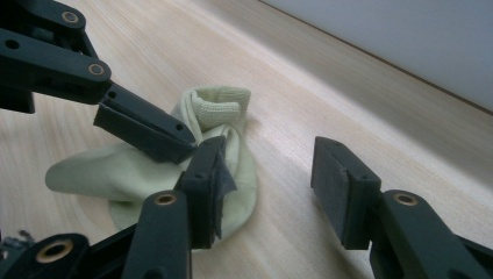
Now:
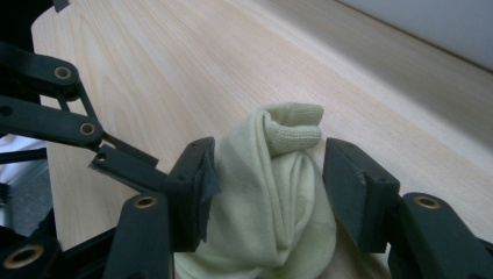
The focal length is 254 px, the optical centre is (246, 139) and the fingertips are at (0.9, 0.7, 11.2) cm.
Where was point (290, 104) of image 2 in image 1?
[219, 86]
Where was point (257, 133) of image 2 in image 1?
[187, 109]
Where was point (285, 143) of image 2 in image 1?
[209, 116]
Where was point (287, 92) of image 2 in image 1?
[225, 81]
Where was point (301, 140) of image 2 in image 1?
[222, 112]
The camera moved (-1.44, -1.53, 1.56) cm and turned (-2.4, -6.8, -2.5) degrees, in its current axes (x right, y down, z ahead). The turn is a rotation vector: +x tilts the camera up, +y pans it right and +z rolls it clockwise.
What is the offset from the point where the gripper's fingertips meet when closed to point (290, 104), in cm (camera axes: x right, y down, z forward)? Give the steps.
Match in image 1: (219, 86)
Lens distortion: small
Without the rotation = (219, 86) rotated by (2.4, 6.8, 2.5) degrees = (252, 75)
Shift in x = 252 − 290 = -38 px
Pixels from centre = 252 − 246 = 6 px
Depth = (focal length × move right − pixels from centre × move ahead) ÷ shift = (254 × (-1.44) − 6 × 1.56) ÷ (-38) = (-365.76 − 9.36) ÷ (-38) = -375.12 ÷ (-38) = 9.9 cm
Right of the camera = (x − centre x) × depth ÷ focal length = (290 − 246) × 9.9 ÷ 254 = 1.7 cm
Down from the camera = (y − centre y) × depth ÷ focal length = (104 − 139) × 9.9 ÷ 254 = -1.4 cm
Offset = (right, down, depth) − fingertips = (1.7, -1.4, 9.9) − (0.9, 0.7, 11.2) = (0.8, -2.1, -1.3) cm
If I closed now, would that point be between the fingertips? no
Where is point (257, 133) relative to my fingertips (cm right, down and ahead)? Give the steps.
Match in image 1: (187, 109)
Lens distortion: small
Without the rotation = (187, 109) rotated by (2.4, 6.8, 2.5) degrees = (219, 97)
Shift in x = 219 − 257 = -38 px
Pixels from centre = 219 − 246 = -27 px
Depth = (focal length × move right − pixels from centre × move ahead) ÷ shift = (254 × (-1.44) − (-27) × 1.56) ÷ (-38) = (-365.76 − (-42.12)) ÷ (-38) = -323.64 ÷ (-38) = 8.5 cm
Right of the camera = (x − centre x) × depth ÷ focal length = (257 − 246) × 8.5 ÷ 254 = 0.4 cm
Down from the camera = (y − centre y) × depth ÷ focal length = (133 − 139) × 8.5 ÷ 254 = -0.2 cm
Offset = (right, down, depth) − fingertips = (0.4, -0.2, 8.5) − (0.9, 0.7, 11.2) = (-0.5, -0.9, -2.7) cm
If I closed now, would that point be between the fingertips? maybe
